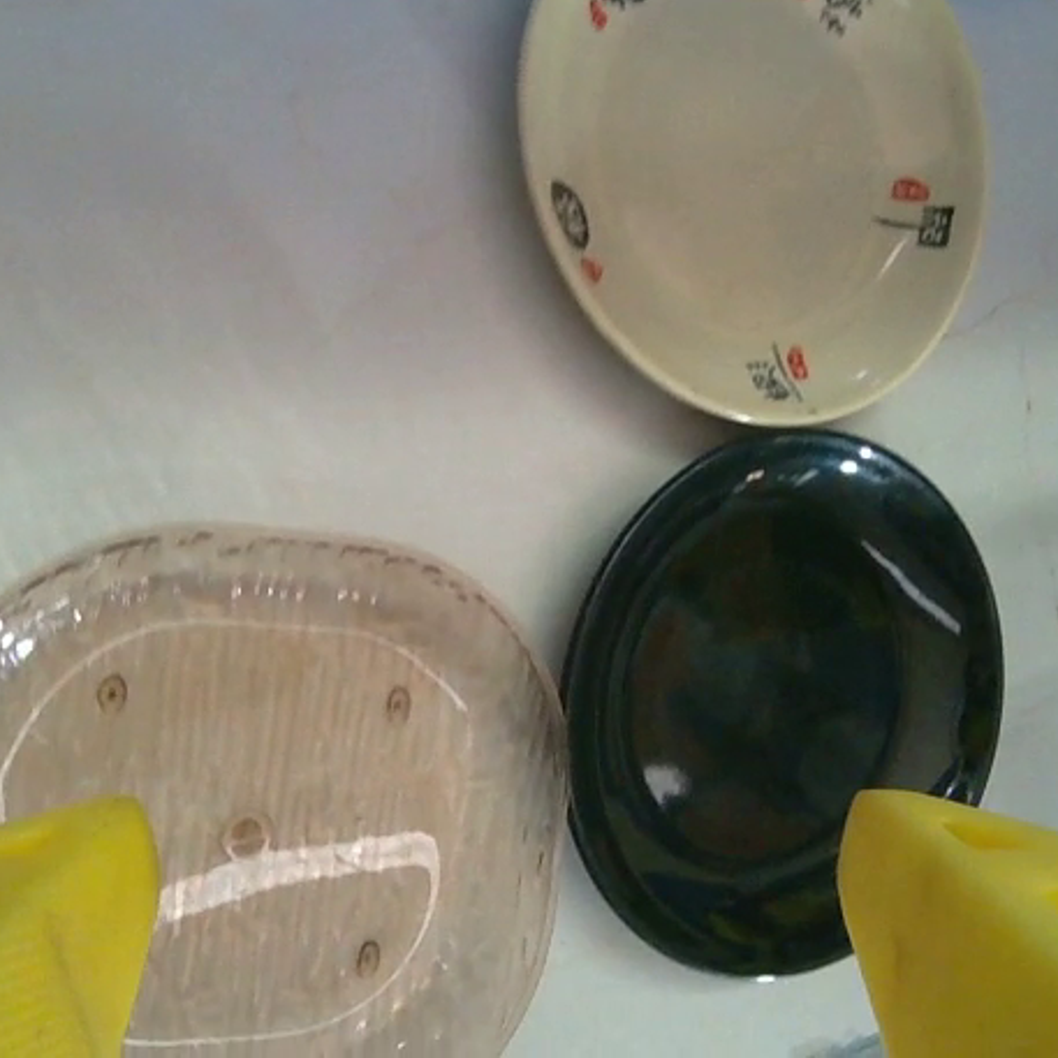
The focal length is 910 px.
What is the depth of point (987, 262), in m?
0.292
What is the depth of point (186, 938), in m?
0.204
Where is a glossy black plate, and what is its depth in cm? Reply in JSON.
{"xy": [788, 695], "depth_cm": 25.6}
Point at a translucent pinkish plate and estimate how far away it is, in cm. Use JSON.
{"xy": [228, 783], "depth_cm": 20.7}
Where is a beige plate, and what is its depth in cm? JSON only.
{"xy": [755, 167], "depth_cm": 25.5}
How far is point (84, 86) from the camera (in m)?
0.194
